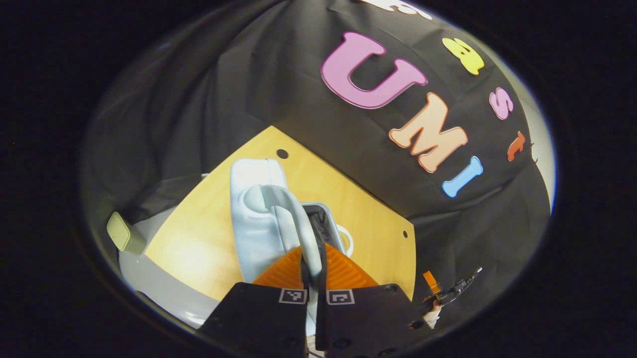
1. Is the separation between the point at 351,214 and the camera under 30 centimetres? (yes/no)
no
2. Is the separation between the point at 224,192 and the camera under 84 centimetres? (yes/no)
yes
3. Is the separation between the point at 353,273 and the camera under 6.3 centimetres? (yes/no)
no
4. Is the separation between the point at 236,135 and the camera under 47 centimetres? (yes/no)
no
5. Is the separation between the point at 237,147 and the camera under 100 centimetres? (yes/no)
yes
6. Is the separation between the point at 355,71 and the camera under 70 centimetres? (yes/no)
yes
